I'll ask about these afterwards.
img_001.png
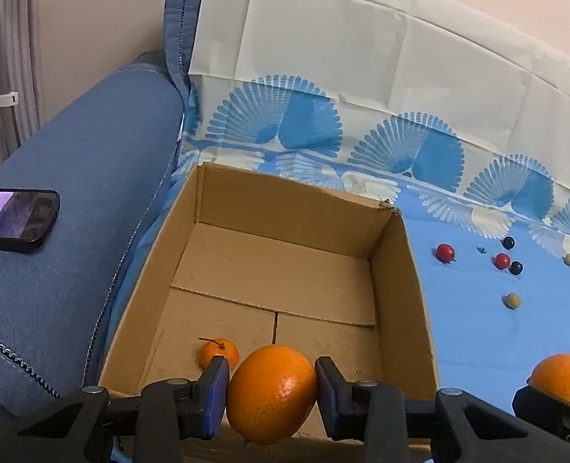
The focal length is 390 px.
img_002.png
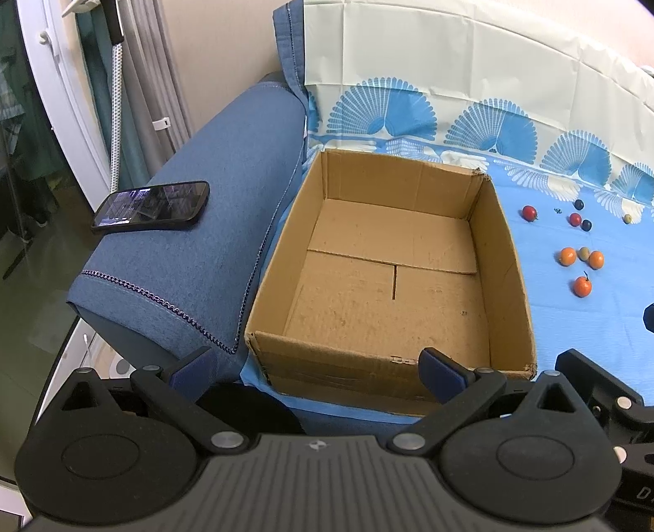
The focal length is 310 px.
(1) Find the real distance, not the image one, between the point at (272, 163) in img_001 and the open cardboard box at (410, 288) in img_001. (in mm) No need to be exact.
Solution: Measured point to point, the point at (272, 163) in img_001 and the open cardboard box at (410, 288) in img_001 are 448 mm apart.
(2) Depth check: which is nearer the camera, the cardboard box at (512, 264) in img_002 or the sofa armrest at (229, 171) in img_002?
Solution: Of the two, the cardboard box at (512, 264) in img_002 and the sofa armrest at (229, 171) in img_002, the one nearest the camera is the cardboard box.
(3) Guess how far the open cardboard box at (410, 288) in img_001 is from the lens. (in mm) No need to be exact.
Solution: The distance from the camera to the open cardboard box at (410, 288) in img_001 comes out to 421 mm.
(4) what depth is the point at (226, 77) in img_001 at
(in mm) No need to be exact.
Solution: The z-distance from the camera to the point at (226, 77) in img_001 is 709 mm.
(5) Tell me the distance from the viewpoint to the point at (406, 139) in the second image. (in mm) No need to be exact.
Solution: The point at (406, 139) in the second image lies at roughly 715 mm from the camera.
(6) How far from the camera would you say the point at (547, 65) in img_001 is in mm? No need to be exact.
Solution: Measured from the camera, the point at (547, 65) in img_001 is 695 mm away.
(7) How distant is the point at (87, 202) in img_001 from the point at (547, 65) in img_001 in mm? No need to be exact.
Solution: Straight-line distance, the point at (547, 65) in img_001 to the point at (87, 202) in img_001: 955 mm.
